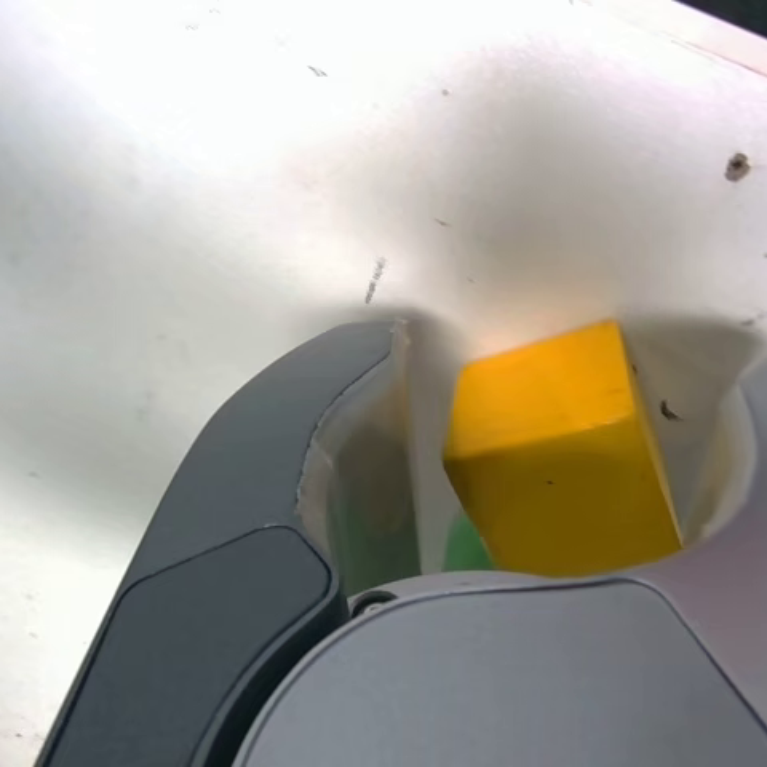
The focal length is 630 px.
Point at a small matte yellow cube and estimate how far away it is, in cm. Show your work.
Location: (553, 462)
Endpoints: (457, 493), (649, 434)
Size in the image = sqrt((649 - 457)**2 + (493 - 434)**2) = 201 px
Physical size ~ 4.2 cm
Distance from the camera = focal length * physical size / size in the image = 630 * 4.2 / 201 = 13.2 cm
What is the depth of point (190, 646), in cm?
6.7
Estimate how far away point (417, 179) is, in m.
0.139
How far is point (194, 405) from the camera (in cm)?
18.7
